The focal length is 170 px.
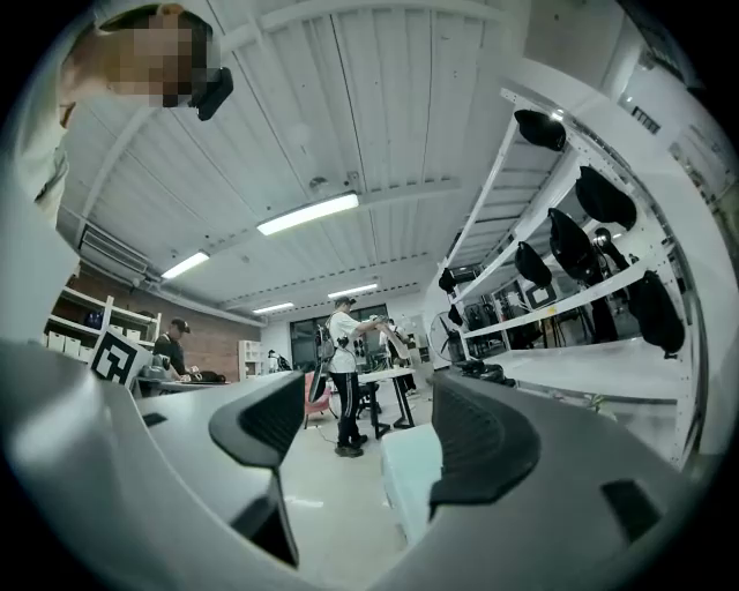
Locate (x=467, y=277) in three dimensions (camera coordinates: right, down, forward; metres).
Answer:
(3.367, -0.426, 5.330)

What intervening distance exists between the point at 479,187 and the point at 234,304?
5991 millimetres

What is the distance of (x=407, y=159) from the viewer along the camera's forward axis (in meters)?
1.708

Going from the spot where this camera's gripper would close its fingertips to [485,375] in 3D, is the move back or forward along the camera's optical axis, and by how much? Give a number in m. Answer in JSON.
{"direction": "forward", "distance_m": 0.388}

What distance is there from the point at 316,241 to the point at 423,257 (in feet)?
7.898

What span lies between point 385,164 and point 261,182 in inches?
56.24

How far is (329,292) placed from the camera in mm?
4229

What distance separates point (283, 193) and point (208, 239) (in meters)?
1.503

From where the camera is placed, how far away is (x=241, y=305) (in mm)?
4144

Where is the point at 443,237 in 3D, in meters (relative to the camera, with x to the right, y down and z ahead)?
(1.587, -1.083, 3.297)

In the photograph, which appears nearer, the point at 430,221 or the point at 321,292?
the point at 430,221

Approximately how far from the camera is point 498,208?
114.2 centimetres

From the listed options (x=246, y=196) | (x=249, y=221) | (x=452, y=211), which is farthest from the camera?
(x=452, y=211)

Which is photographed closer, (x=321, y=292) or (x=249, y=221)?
(x=249, y=221)

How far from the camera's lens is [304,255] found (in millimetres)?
3147

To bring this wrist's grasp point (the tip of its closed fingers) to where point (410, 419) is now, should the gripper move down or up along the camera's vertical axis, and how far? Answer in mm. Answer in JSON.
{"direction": "down", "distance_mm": 1555}

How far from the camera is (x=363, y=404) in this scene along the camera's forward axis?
2.894 meters

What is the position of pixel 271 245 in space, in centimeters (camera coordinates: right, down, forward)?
(-156.8, -75.5, 266.9)

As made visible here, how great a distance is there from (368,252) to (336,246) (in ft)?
2.267

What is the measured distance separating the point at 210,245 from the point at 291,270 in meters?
1.640

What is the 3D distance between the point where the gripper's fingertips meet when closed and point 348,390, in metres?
1.852

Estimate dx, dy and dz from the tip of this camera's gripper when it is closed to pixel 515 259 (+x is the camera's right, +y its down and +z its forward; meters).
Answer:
(0.830, -0.225, 0.674)

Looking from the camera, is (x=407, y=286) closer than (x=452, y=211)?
No

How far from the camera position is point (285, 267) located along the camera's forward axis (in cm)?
336.2

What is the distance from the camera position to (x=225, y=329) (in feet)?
14.149

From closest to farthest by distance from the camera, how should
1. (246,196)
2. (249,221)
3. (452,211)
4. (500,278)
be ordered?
(500,278), (246,196), (249,221), (452,211)

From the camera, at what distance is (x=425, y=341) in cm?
472.9
